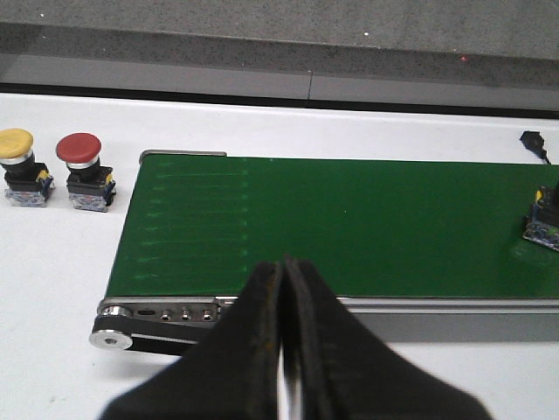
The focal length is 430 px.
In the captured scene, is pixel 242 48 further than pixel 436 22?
No

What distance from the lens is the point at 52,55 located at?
530 millimetres

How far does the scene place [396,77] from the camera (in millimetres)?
553

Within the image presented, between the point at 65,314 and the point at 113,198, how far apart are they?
13.2cm

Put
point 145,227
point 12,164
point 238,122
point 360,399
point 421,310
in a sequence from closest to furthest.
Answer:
point 360,399 → point 421,310 → point 145,227 → point 12,164 → point 238,122

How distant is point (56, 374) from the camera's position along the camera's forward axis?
12.73 inches

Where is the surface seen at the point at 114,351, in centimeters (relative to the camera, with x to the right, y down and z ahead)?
(-13.0, 12.6, 33.9)

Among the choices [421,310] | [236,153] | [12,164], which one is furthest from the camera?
[236,153]

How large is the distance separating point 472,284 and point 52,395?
320 millimetres

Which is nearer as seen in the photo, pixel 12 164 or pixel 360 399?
pixel 360 399

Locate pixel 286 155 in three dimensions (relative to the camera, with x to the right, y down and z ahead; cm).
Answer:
(0.8, -4.3, 51.8)

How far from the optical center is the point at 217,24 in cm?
52.6

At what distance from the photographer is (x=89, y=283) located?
37.8 cm

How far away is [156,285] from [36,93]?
397 mm

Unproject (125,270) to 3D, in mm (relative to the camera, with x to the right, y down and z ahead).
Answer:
(-112, 58, 312)

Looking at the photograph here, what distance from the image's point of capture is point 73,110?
54.4 cm

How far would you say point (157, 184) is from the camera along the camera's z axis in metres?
0.374

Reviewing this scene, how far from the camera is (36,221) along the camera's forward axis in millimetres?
420

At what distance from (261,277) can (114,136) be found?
1.527ft

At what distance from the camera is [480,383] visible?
34.4cm

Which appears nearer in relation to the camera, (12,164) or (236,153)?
(12,164)

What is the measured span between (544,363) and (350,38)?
39.5 cm

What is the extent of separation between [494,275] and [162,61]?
43.4cm
